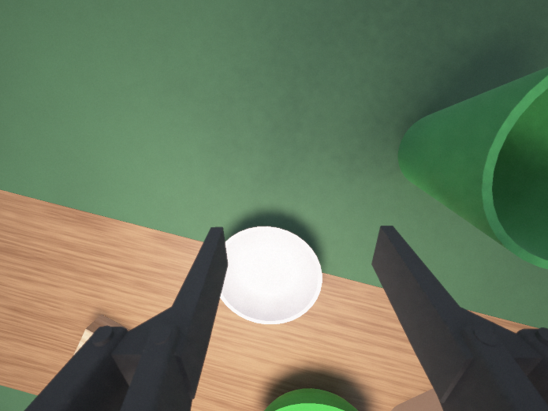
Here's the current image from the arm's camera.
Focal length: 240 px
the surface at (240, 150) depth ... 17.4 cm.
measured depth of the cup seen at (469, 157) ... 8.7 cm.
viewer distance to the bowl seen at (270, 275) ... 19.5 cm.
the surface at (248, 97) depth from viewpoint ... 16.5 cm.
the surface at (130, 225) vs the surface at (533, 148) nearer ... The surface at (533, 148).
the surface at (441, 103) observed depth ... 15.7 cm.
